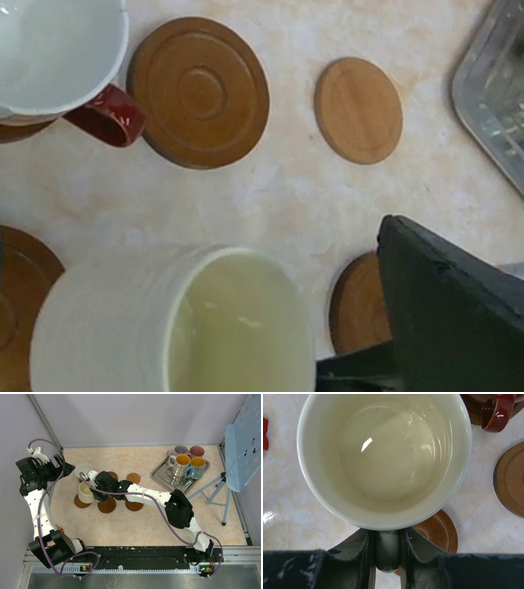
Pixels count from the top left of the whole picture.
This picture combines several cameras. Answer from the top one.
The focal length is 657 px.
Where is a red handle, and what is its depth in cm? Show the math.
Position in the image: (116, 114)
Opposite edges: (88, 101), (139, 136)
Apparent size = √((139 - 88)² + (136 - 101)²) = 62 px
True size ≈ 3.4 cm
Depth = focal length · true size / apparent size = 657 · 3.4 / 62 = 36.0 cm
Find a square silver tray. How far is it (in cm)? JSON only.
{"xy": [521, 133], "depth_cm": 64.3}
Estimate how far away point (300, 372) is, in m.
0.281
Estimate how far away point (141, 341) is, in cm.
24.0
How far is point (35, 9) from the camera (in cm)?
39.3
